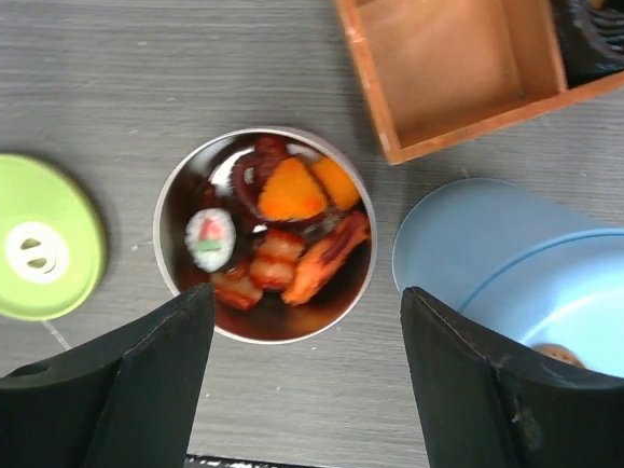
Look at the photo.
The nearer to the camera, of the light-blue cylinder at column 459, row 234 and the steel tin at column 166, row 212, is the light-blue cylinder.
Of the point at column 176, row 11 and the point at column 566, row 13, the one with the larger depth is the point at column 176, row 11.
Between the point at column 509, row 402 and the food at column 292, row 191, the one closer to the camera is the point at column 509, row 402.
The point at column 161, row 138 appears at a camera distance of 11 in.
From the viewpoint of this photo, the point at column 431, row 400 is 4 in away.
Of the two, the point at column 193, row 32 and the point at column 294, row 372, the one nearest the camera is the point at column 193, row 32.
